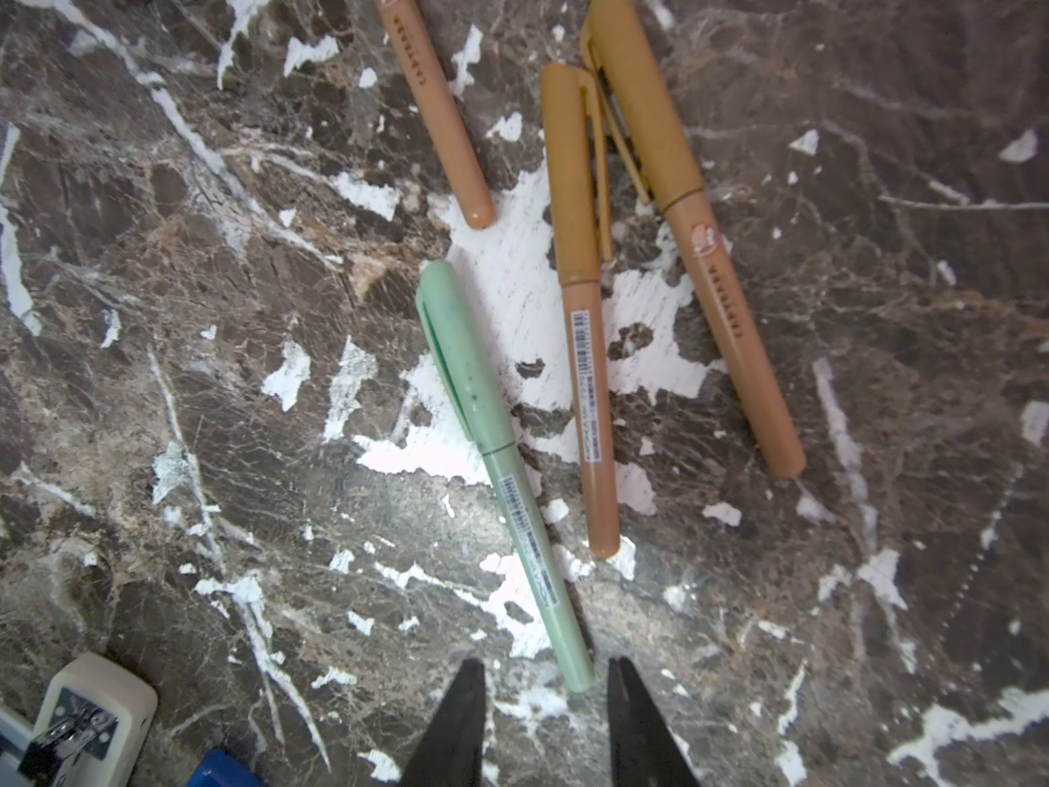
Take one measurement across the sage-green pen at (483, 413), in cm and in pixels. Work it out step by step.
True size ≈ 13.8 cm
Edges: (426, 265), (588, 687)
Size in the image = sqrt((588 - 426)^2 + (687 - 265)^2) = 452 px
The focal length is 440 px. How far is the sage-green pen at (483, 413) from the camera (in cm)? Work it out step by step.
Depth = focal length * true size / size in the image = 440 * 13.8 / 452 = 13.4 cm
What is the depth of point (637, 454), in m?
0.14
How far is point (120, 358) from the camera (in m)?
0.18
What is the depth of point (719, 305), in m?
0.12
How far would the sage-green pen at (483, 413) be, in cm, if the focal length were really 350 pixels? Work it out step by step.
Depth = focal length * true size / size in the image = 350 * 13.8 / 452 = 10.7 cm
